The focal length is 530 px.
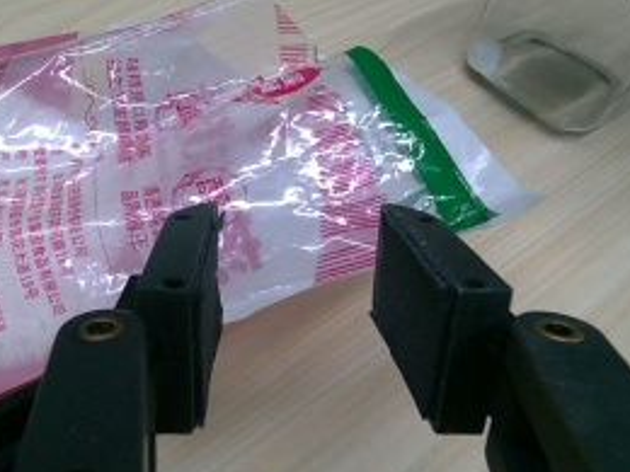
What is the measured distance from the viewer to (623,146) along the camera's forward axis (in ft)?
0.829

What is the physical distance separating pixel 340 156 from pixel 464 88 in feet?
0.451

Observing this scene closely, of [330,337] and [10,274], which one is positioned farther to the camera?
[330,337]

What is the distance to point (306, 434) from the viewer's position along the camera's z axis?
15.5 centimetres

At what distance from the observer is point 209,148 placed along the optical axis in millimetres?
149

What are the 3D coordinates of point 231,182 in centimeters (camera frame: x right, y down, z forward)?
(-2.3, -1.4, 14.1)

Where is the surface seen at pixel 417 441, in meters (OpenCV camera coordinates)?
(0.030, 0.062, 0.159)

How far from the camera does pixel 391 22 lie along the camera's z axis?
0.938 ft

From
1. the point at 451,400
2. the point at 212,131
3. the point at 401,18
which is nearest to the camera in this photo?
the point at 451,400

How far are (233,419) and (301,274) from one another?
0.054 meters

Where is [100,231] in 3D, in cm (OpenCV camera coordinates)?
(-5.6, -0.1, 13.2)

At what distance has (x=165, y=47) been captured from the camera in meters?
0.166

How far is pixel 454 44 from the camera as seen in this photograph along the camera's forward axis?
0.925 ft

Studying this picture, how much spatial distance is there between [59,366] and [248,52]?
138 mm

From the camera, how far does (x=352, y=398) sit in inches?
6.44

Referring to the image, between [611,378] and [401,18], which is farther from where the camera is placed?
[401,18]

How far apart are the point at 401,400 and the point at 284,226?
2.75 inches

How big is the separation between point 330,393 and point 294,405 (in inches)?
0.48

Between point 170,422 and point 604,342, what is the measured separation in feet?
0.210

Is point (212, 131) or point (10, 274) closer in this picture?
point (10, 274)

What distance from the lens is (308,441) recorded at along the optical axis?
15.4 cm

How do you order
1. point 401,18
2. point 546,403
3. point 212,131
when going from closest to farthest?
1. point 546,403
2. point 212,131
3. point 401,18

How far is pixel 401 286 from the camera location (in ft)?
0.323
